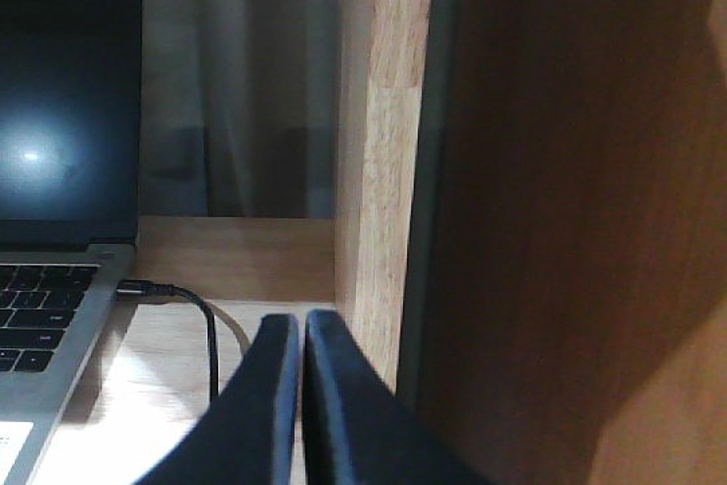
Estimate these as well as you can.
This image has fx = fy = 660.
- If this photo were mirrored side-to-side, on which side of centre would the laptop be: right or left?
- Right
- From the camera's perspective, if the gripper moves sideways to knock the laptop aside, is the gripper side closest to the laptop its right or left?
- Left
